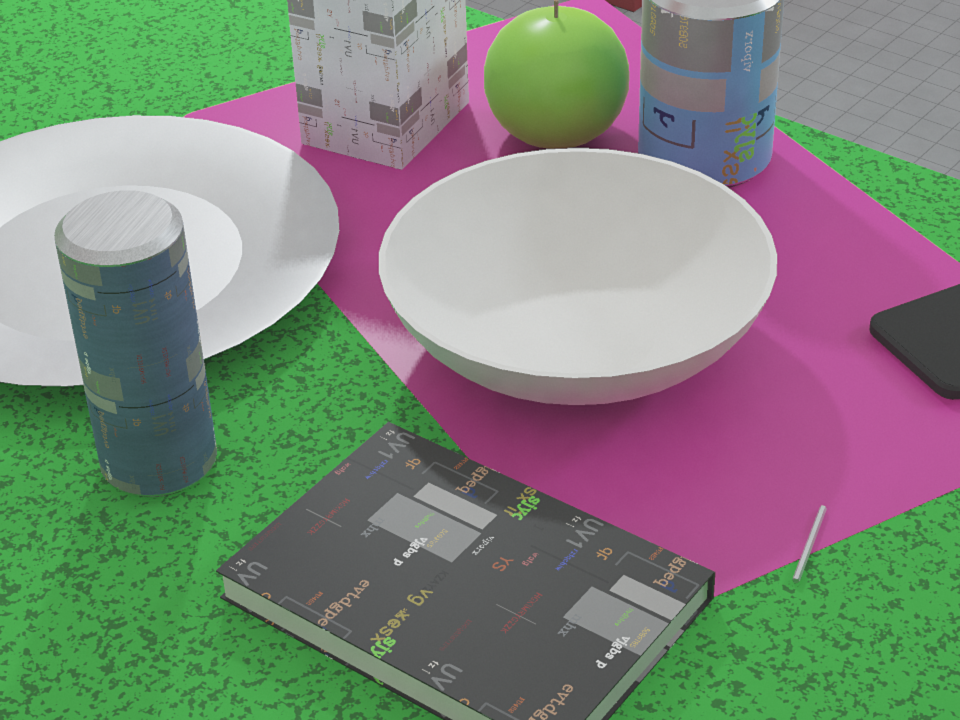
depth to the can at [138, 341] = 796 mm
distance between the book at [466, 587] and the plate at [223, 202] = 335 mm
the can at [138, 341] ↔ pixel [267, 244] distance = 206 mm
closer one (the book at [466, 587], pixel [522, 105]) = the book at [466, 587]
